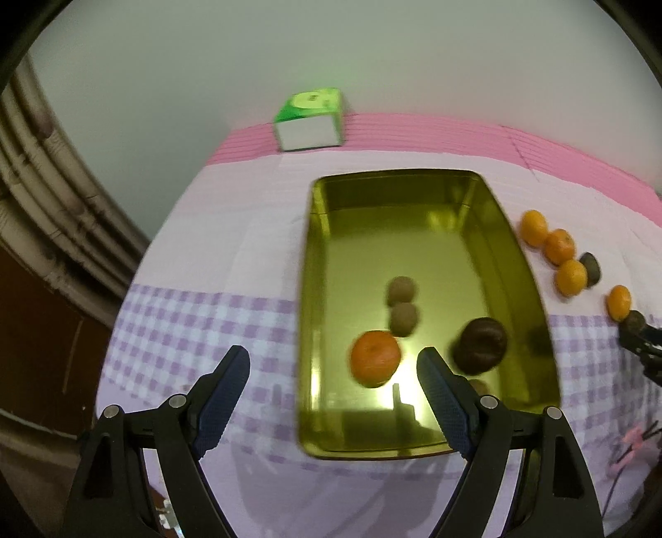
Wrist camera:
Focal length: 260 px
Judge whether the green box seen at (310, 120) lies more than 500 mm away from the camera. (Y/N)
N
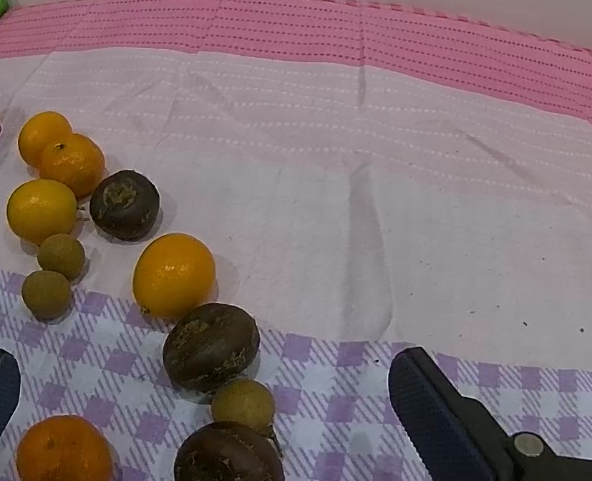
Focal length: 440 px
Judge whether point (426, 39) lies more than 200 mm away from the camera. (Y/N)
Y
